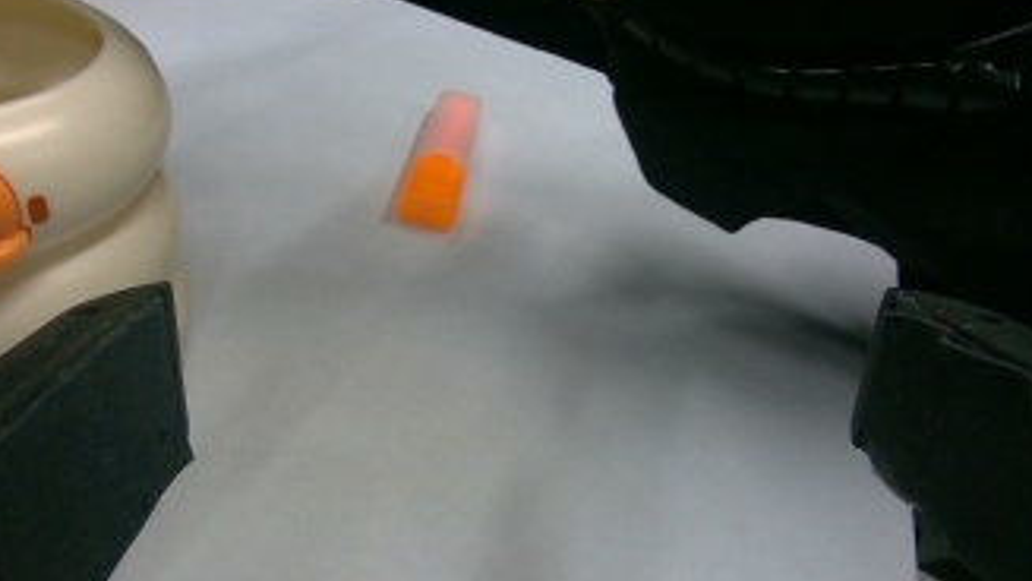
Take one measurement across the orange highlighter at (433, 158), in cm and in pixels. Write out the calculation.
Physical size ≈ 2.5 cm
Endpoints: (415, 154), (467, 165)
Size in pixels = sqrt((467 - 415)^2 + (165 - 154)^2) = 53 px
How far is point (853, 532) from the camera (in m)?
0.219
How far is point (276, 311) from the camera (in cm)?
24.6
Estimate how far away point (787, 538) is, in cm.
21.2
